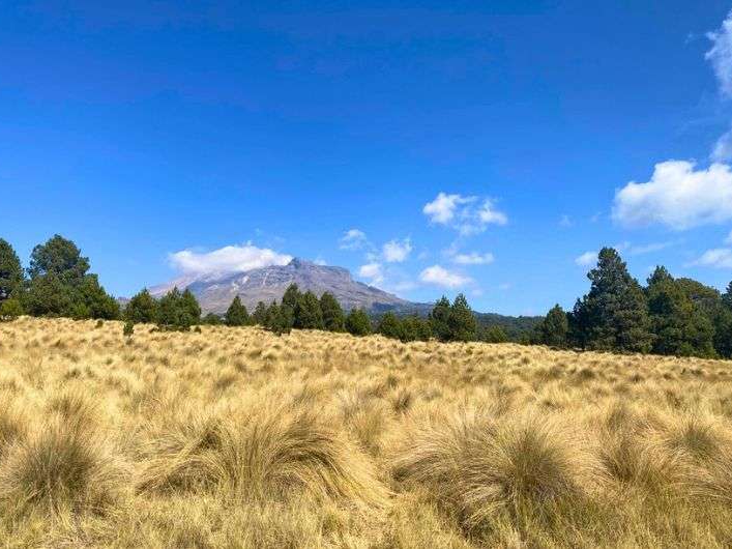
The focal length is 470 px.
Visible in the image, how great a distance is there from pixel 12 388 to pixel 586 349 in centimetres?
5638

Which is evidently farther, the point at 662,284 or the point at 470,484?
the point at 662,284

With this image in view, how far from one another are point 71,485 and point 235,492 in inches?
55.4

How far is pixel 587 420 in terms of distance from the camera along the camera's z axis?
7.12m

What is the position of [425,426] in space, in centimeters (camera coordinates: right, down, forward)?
(72, 187, 581)

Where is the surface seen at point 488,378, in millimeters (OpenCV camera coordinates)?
(3695, 3173, 14393)

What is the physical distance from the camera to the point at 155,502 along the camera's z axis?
3.99 meters

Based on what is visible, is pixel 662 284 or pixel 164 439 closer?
pixel 164 439

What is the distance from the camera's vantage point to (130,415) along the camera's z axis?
6.83m

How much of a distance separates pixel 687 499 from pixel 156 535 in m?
4.40

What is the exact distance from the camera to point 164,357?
15781 mm

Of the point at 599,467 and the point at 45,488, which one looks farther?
the point at 599,467

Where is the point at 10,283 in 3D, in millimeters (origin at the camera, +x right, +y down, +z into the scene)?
(-49146, 1275, 63253)

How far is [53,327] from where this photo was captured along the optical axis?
96.3 ft

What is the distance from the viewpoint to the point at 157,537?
131 inches

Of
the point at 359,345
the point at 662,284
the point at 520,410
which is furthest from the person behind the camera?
the point at 662,284

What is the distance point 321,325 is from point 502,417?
47.3m

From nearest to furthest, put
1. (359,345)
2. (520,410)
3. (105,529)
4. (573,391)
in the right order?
(105,529)
(520,410)
(573,391)
(359,345)

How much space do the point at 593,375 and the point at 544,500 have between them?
573 inches

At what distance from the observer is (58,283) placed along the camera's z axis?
6257 cm

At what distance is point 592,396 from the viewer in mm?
11039

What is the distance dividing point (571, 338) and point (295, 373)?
56.7m

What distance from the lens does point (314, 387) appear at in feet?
29.6
